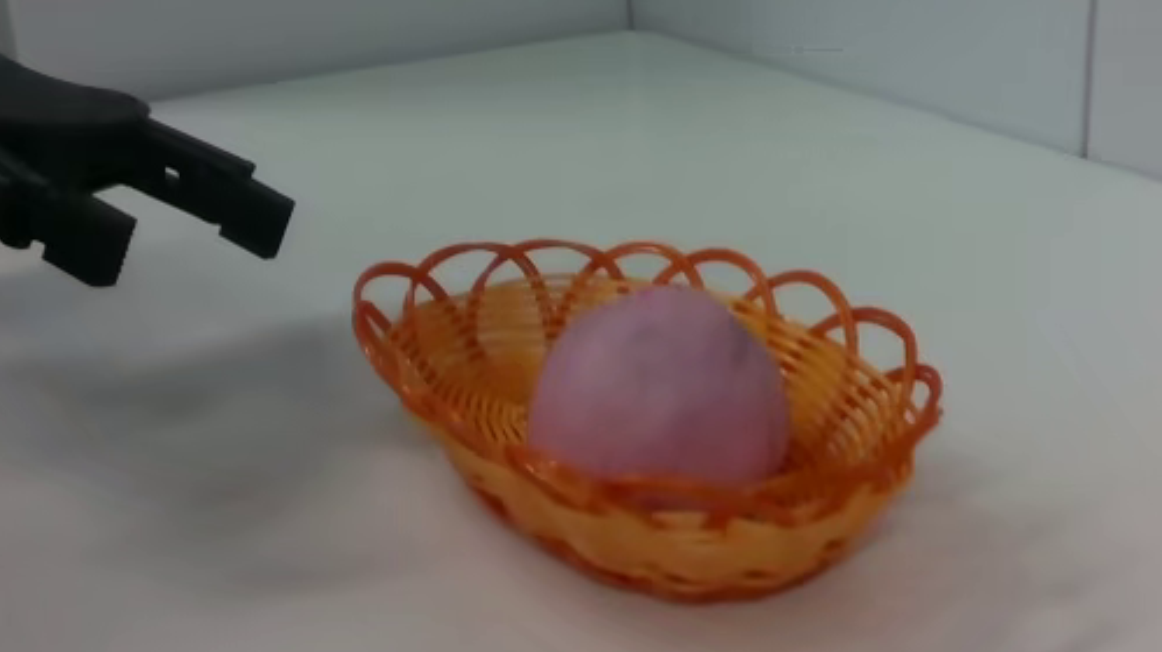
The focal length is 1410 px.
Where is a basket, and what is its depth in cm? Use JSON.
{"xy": [459, 357], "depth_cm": 41.9}
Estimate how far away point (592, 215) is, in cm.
59.7
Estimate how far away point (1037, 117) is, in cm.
67.0
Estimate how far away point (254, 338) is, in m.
0.489
